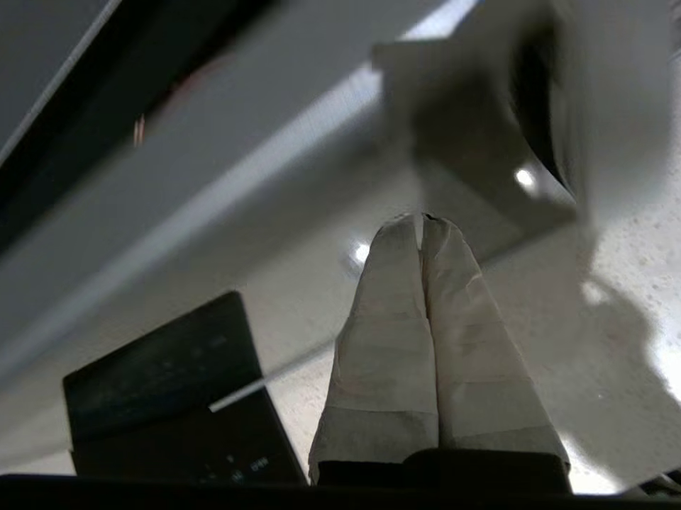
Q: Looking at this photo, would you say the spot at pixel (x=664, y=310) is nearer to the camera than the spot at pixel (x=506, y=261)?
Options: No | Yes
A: Yes
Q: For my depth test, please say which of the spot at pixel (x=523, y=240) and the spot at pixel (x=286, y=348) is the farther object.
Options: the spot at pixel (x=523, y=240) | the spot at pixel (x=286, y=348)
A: the spot at pixel (x=286, y=348)
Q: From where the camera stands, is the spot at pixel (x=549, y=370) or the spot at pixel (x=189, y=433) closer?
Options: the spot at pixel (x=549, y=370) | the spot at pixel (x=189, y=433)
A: the spot at pixel (x=549, y=370)
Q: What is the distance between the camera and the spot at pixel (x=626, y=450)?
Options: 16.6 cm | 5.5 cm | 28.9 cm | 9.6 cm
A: 28.9 cm
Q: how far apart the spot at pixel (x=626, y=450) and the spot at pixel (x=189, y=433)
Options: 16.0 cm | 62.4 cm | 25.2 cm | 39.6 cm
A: 39.6 cm
